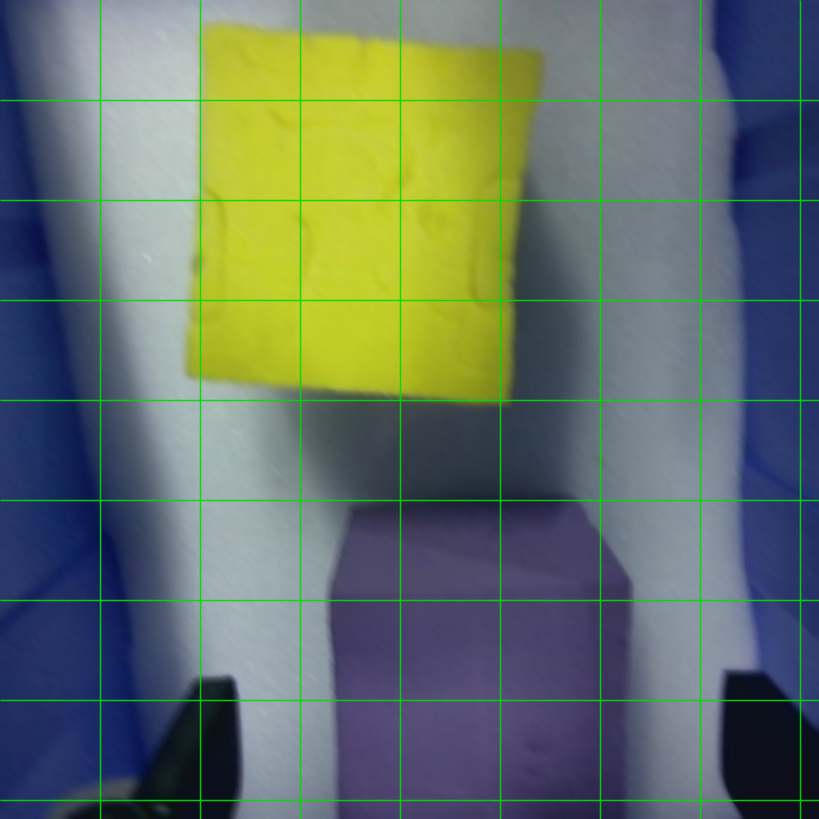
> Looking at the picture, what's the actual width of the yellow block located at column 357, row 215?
5.4 cm
